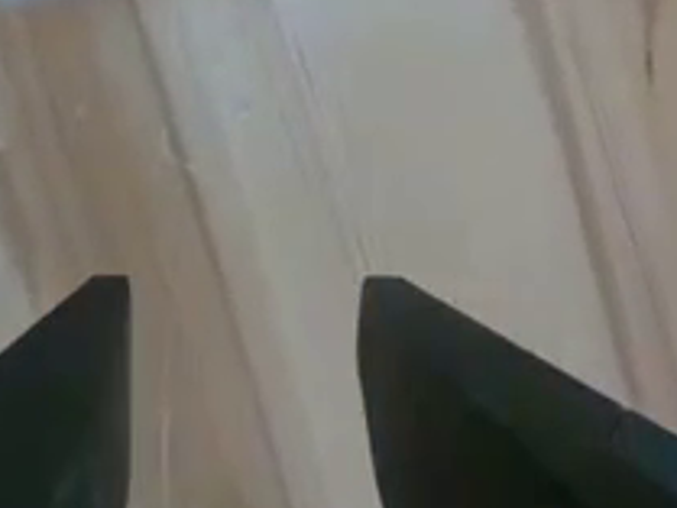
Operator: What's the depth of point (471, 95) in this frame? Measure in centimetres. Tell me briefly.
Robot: Close to 23.0 cm.
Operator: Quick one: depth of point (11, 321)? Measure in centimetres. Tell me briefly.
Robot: Looks like 21.2 cm.
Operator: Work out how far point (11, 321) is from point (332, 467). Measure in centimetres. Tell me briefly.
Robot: Best guess: 7.5 cm.
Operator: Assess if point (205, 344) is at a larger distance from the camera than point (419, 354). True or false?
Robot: true
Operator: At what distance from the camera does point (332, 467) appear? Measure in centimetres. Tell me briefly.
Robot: The camera is 23.3 cm from point (332, 467).
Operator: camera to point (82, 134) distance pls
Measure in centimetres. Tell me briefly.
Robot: Maybe 21.1 cm.
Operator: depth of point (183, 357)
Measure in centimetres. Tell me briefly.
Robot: Close to 22.2 cm.
